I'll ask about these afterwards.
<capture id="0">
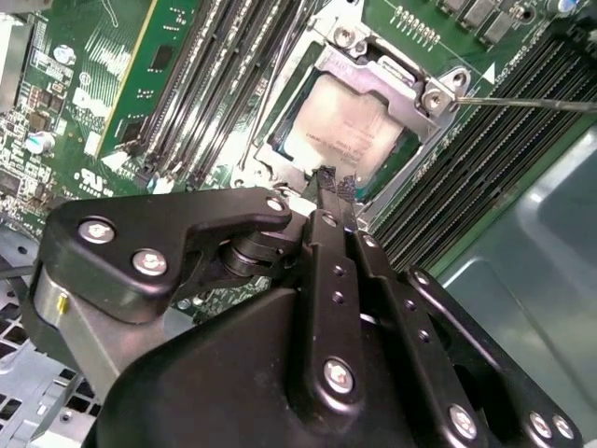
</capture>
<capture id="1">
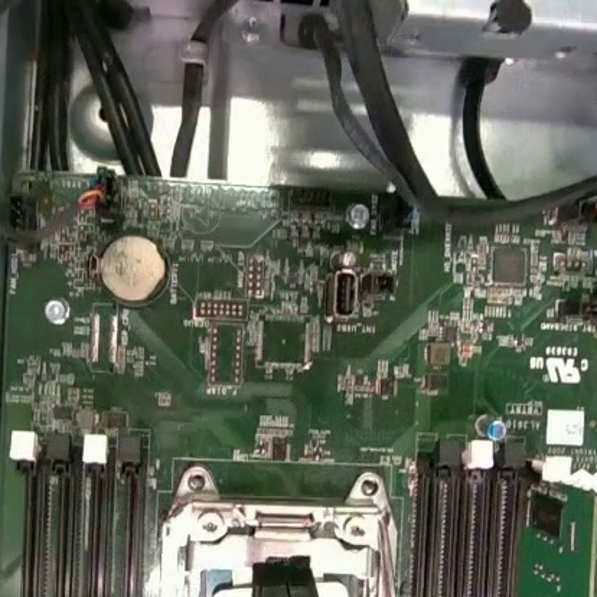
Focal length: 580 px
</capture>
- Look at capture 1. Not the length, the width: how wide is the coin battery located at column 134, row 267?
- 20 mm
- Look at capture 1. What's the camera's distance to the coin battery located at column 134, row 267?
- 176 mm
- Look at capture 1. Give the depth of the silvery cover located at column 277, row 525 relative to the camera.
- 179 mm
